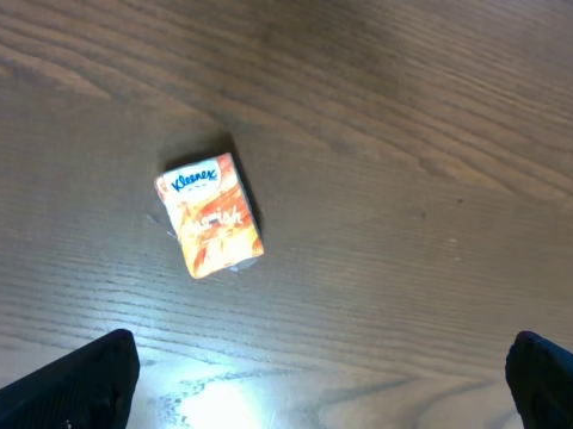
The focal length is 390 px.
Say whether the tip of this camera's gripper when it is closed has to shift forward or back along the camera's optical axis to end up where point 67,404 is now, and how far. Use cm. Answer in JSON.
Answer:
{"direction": "back", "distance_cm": 2.0}

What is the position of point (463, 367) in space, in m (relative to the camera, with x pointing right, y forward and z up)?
(0.165, 0.346, -0.143)

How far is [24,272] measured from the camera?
27.7cm

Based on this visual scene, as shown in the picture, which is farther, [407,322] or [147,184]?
[407,322]

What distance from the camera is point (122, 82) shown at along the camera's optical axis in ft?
0.917

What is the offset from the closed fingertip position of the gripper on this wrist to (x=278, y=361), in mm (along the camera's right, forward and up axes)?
(-14, 219, -85)

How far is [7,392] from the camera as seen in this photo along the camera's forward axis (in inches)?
2.65

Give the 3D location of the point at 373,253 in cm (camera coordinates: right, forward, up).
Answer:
(7.3, 32.2, -3.3)

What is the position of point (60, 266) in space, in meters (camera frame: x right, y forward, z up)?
(-0.155, 0.281, -0.036)

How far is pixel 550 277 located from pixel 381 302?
0.182m

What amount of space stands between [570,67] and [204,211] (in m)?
0.364

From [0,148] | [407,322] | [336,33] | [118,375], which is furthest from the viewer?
[407,322]

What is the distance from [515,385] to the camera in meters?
0.088

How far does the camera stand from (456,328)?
1.121ft

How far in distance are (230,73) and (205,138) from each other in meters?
0.052

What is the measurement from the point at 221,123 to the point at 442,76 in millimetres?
191

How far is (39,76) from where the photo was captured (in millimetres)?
271

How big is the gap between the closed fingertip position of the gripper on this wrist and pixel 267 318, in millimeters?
222

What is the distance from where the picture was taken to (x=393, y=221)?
12.72 inches

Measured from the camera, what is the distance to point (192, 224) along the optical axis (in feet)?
0.859

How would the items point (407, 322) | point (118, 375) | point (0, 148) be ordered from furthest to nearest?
point (407, 322) > point (0, 148) > point (118, 375)

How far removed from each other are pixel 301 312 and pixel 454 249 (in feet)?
0.485

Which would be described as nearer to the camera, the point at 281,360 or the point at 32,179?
the point at 32,179

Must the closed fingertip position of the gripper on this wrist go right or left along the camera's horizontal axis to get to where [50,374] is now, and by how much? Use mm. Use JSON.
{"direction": "left", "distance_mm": 50}

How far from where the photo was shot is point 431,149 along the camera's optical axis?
0.325 metres

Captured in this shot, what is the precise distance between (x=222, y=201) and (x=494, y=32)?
0.928 feet

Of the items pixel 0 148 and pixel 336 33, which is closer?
pixel 0 148
